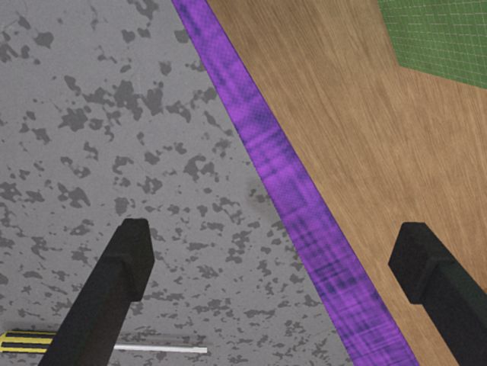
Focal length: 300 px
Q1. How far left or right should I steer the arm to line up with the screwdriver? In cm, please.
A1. 15 centimeters left

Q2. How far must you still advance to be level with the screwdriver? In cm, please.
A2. ~6 centimeters

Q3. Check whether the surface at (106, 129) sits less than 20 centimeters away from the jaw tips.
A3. yes

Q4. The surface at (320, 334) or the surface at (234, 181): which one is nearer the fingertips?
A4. the surface at (234, 181)

